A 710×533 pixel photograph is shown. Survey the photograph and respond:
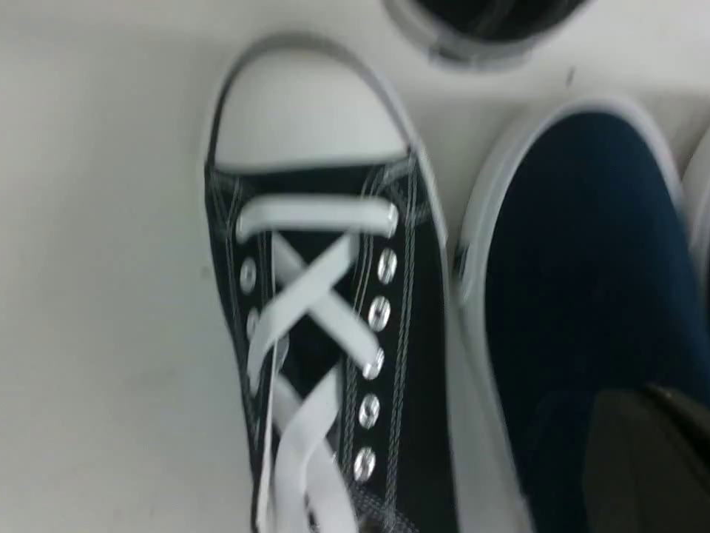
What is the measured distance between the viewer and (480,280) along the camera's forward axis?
0.870 ft

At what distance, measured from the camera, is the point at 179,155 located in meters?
0.282

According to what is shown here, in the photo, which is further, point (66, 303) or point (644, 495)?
point (66, 303)

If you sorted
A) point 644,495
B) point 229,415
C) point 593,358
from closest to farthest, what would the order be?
point 644,495, point 593,358, point 229,415

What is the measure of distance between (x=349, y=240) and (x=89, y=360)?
0.127 meters

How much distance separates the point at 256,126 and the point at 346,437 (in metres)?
0.112

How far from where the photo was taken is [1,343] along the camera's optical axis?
27.2 centimetres

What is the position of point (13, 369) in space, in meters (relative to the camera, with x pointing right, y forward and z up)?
(-0.136, 0.273, -0.041)

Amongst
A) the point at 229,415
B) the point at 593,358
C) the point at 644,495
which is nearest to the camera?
the point at 644,495

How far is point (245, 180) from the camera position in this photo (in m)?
0.230

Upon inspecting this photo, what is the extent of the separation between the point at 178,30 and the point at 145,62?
1.9 cm

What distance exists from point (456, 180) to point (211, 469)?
0.531 feet

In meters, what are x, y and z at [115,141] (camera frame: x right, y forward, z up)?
(-0.098, 0.280, 0.052)

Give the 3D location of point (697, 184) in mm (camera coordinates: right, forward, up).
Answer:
(149, 289, 36)

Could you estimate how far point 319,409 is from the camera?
0.213 m

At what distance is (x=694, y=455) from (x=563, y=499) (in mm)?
166

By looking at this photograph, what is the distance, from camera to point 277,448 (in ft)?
0.683

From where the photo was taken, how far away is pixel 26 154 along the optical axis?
27.6cm

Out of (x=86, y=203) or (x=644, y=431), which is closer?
(x=644, y=431)

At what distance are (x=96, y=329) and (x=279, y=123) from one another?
0.117 meters

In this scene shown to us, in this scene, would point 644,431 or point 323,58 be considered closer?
point 644,431

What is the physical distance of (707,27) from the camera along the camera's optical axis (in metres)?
0.311

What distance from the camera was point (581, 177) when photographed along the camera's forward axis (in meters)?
0.255
